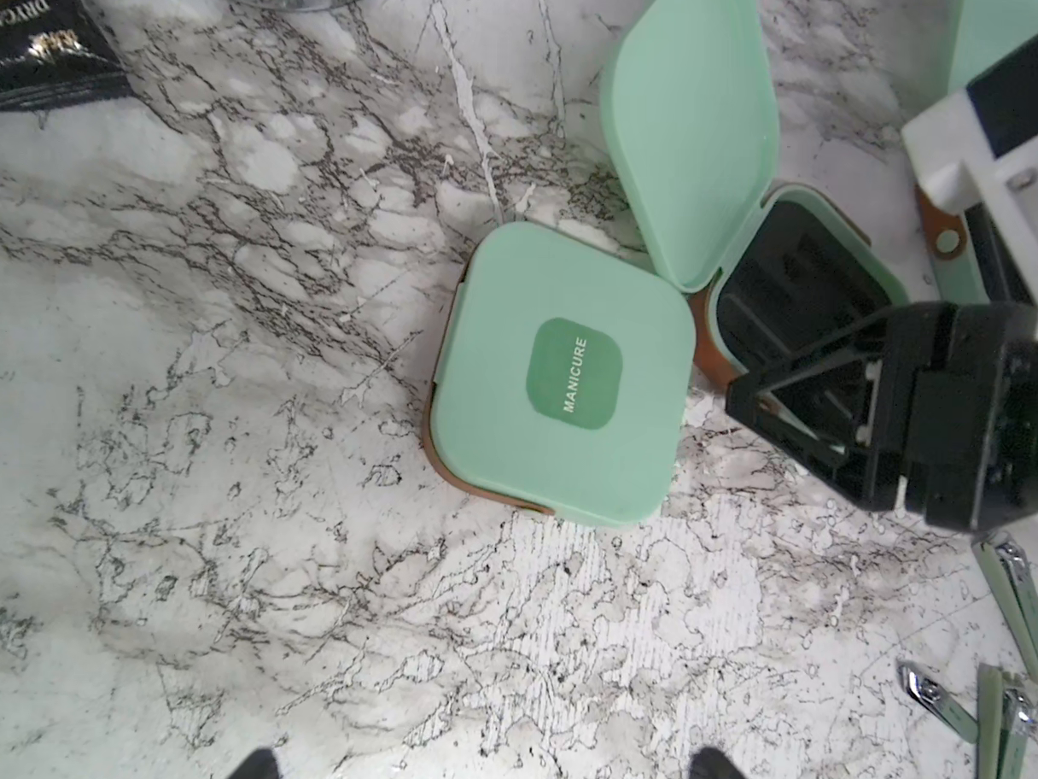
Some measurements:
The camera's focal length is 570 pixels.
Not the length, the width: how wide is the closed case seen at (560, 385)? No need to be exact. 10 cm
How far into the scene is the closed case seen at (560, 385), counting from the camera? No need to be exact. 23 cm
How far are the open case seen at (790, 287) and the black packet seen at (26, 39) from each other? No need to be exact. 32 cm
